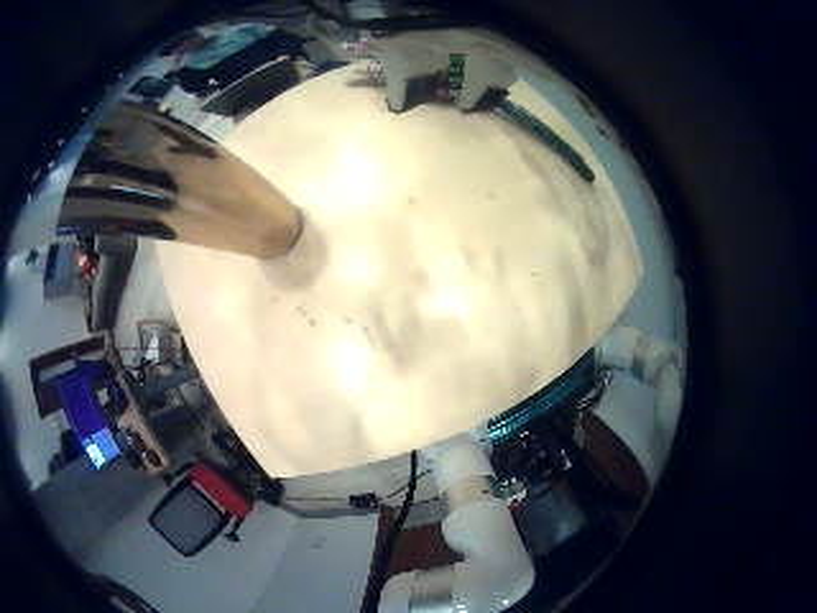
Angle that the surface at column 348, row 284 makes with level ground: 0°
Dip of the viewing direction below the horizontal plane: 82°
